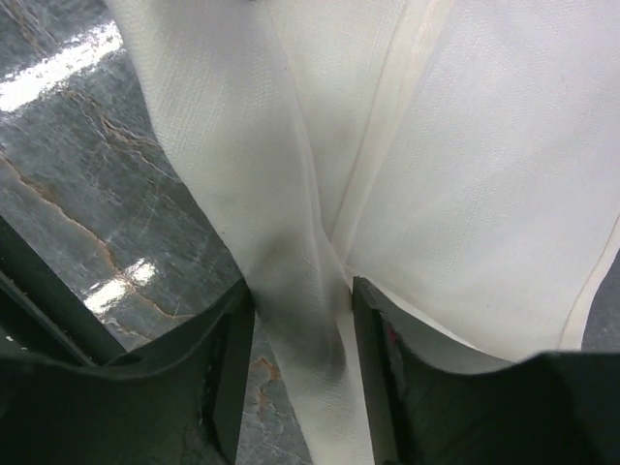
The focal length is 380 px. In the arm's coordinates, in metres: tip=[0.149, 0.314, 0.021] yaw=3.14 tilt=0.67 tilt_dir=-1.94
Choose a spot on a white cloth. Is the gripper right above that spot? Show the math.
White cloth: pixel (422, 147)
Going straight down, the gripper lands at: (303, 286)
Error right in the image ≈ 0.055 m
Error up in the image ≈ 0.052 m
Image right, in the arm's axes = (cos(yaw), sin(yaw)) = (cos(3.14), sin(3.14)) = (-1.000, 0.002)
Image up, in the arm's axes = (-sin(yaw), cos(yaw)) = (-0.002, -1.000)
Move = error right * image right + error up * image up = 0.055 * (-1.000, 0.002) + 0.052 * (-0.002, -1.000) = (-0.055, -0.052) m
Target = tip + move = (0.149, 0.314) + (-0.055, -0.052) = (0.094, 0.262) m
Length of the move = sqrt((-0.055)^2 + (-0.052)^2) = 0.076 m
Lined up (within 0.02 m)? 0.076 >= 0.02, so no
